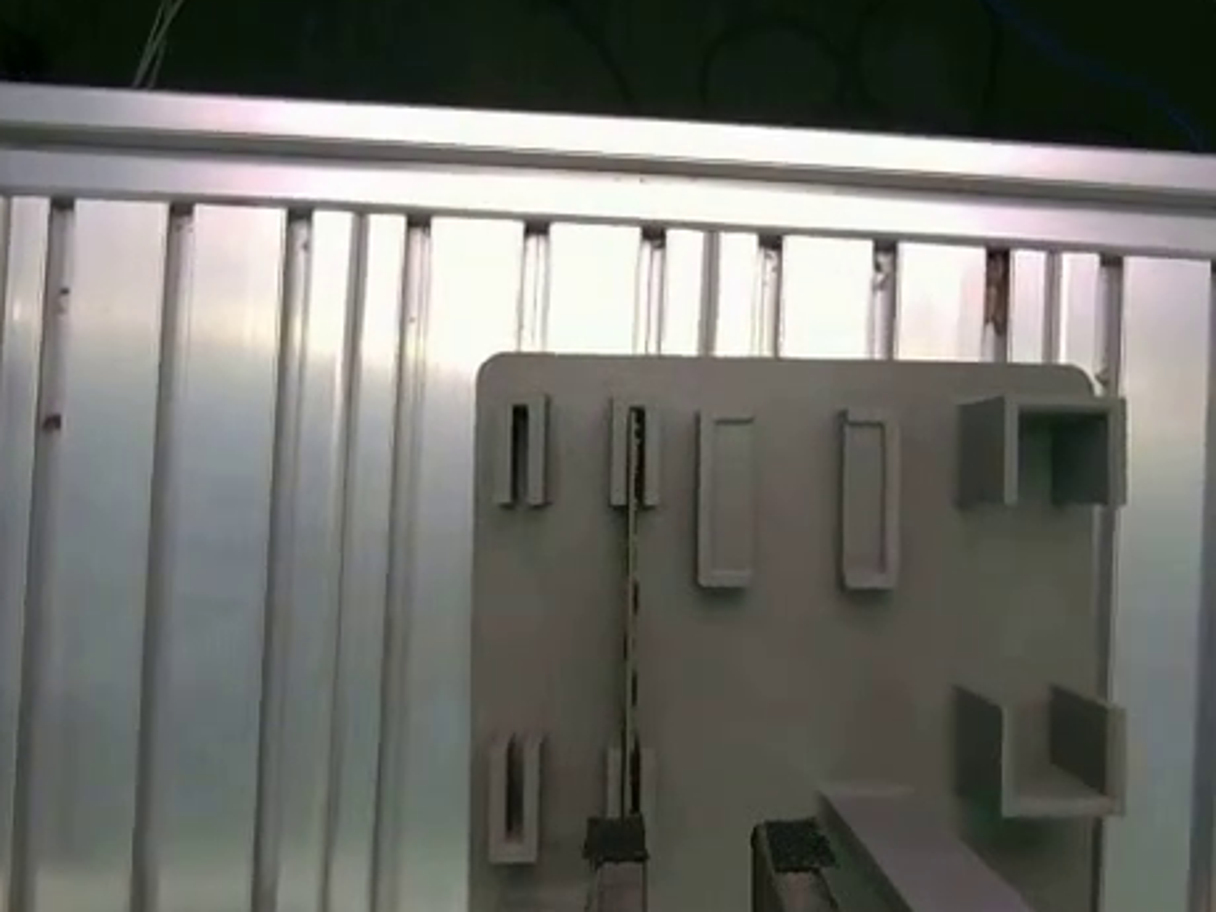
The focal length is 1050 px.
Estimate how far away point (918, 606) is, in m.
0.343
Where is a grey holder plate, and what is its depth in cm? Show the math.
Position in the image: (871, 567)
Edges: (474, 679), (1101, 691)
Size in the image = √((1101 − 474)² + (691 − 679)²) = 627 px
Real size ≈ 20.7 cm
Depth = focal length × real size / size in the image = 1050 × 20.7 / 627 = 34.7 cm
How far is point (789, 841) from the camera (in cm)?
14.6
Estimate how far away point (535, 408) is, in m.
0.320
